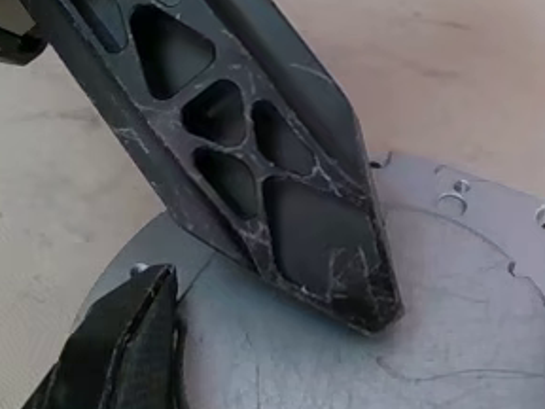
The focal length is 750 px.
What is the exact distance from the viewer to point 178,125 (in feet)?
0.314

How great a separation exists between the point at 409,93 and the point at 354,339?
0.080 m

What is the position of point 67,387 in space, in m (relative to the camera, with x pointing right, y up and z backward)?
(-0.021, -0.019, -0.079)

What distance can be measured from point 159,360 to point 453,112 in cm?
9.3

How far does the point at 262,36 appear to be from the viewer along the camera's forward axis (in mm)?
93

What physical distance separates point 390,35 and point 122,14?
9.4 centimetres

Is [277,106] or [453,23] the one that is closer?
[277,106]

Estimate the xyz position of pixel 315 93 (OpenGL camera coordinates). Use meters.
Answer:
(0.005, 0.014, -0.094)

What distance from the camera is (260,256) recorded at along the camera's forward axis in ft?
0.329

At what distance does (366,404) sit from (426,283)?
0.019m

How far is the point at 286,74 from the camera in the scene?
9.3 centimetres

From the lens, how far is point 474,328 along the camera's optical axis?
0.327 feet

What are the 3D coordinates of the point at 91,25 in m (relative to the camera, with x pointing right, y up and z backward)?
(-0.023, 0.023, -0.097)

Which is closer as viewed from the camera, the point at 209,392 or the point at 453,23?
the point at 209,392

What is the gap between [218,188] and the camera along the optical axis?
0.100 m

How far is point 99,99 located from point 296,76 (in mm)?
27

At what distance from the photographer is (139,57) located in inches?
3.73

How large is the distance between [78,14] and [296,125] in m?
0.032

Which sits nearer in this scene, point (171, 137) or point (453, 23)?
point (171, 137)

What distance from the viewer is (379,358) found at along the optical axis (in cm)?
9.8

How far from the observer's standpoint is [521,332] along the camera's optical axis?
0.327 ft
